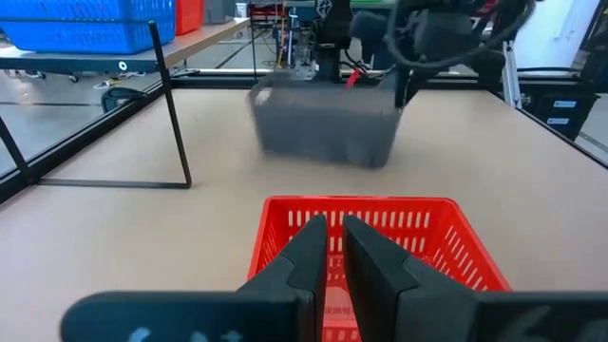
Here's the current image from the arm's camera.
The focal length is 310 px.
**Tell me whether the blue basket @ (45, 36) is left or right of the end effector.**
left

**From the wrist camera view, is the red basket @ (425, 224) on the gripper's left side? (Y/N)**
N

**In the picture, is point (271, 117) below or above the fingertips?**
above

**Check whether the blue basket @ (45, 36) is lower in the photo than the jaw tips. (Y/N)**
N

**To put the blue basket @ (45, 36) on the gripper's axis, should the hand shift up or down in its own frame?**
up

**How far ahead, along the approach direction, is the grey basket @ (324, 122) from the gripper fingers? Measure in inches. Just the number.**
12.1

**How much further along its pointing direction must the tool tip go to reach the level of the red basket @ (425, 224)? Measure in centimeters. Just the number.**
13.1

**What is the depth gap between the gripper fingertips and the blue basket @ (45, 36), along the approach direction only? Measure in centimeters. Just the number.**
27.9

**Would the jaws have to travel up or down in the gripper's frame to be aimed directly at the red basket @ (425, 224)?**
down

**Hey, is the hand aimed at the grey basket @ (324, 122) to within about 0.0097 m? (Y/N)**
N

